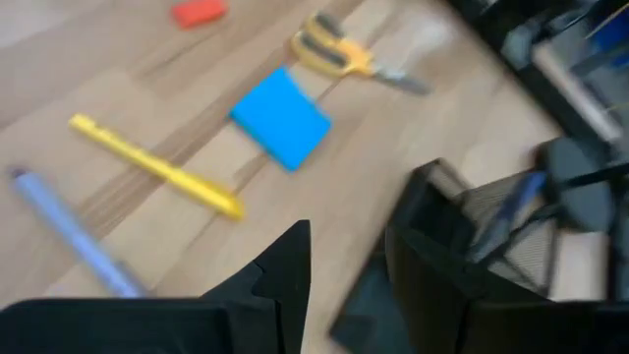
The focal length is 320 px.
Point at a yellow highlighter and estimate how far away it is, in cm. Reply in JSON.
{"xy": [214, 196], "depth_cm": 24.5}
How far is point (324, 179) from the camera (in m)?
0.304
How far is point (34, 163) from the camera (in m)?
0.207
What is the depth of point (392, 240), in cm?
9.6
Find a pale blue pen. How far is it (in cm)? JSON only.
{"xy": [121, 283], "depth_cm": 20.3}
